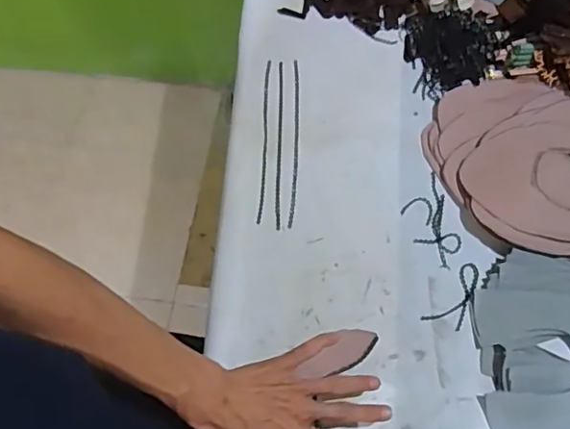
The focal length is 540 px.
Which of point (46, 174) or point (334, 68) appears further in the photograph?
point (46, 174)

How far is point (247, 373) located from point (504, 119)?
0.440 metres

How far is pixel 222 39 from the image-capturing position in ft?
5.364

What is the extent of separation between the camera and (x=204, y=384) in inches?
19.58

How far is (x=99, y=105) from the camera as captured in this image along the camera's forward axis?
5.653 ft

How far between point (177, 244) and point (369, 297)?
42.07 inches

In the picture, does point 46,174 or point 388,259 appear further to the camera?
point 46,174

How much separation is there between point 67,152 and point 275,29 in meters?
1.174

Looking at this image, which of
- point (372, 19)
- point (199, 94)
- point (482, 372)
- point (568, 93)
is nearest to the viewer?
point (482, 372)

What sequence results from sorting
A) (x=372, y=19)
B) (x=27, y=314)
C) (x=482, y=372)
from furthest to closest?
(x=372, y=19) > (x=482, y=372) > (x=27, y=314)

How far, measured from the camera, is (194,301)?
1.460m

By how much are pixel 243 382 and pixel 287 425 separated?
57 millimetres

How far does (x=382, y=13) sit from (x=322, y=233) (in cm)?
33.3

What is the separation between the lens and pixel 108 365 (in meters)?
0.419

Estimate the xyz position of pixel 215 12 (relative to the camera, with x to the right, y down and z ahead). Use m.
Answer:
(-0.199, -0.584, 1.562)

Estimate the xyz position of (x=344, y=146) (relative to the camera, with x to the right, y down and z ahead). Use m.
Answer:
(0.078, -0.088, 0.700)

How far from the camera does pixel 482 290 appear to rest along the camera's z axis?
617 millimetres

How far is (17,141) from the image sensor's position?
174.7cm

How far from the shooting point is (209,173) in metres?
1.626

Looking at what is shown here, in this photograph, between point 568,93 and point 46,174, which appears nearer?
point 568,93

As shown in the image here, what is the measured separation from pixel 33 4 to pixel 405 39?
1203 mm

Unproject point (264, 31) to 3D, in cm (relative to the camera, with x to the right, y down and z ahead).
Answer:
(-2.8, -26.1, 76.5)

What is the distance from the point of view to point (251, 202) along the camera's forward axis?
67.4 cm
